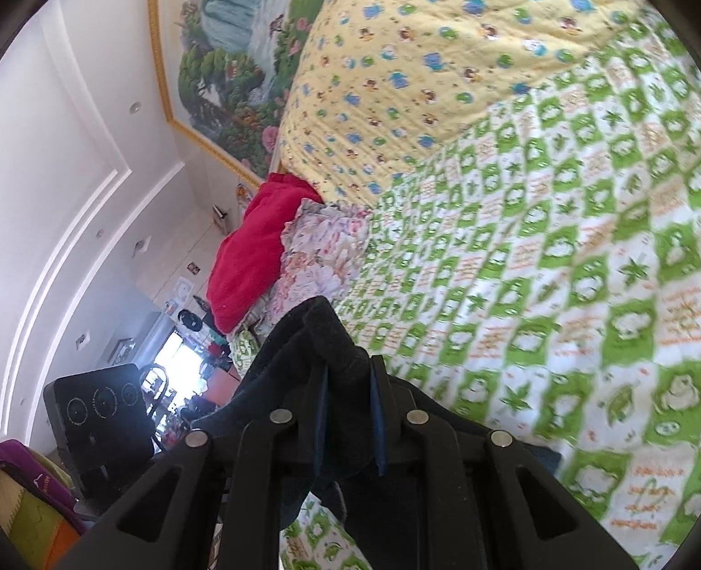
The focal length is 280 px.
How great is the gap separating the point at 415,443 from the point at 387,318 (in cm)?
34.3

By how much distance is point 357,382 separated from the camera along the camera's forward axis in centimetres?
11.0

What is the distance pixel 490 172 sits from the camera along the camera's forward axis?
0.329m

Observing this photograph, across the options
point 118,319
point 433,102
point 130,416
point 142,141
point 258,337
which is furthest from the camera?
point 118,319

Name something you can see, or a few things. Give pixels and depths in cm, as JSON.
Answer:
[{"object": "yellow quilt", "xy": [417, 70], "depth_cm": 34.5}, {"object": "red blanket", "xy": [253, 251], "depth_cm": 76.8}, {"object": "pants", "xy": [321, 337], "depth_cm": 12.5}, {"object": "bedspread", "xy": [552, 265], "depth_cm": 19.5}]

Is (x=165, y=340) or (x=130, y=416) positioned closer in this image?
(x=130, y=416)

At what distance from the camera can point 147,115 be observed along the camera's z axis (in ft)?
3.889

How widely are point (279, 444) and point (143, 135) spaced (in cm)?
214.0

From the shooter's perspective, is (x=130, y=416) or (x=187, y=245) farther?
(x=187, y=245)

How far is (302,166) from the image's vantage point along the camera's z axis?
0.743m

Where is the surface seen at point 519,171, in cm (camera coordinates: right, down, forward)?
(21.1, -14.2, 28.0)

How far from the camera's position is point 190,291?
9.003 feet

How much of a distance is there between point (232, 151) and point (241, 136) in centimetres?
20.0

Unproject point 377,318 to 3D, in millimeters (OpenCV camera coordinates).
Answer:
(43, 52, 436)

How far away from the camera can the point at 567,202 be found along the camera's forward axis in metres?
0.206

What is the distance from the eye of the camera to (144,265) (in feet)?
7.890

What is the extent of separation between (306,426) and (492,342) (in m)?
0.186

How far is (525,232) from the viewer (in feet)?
0.808
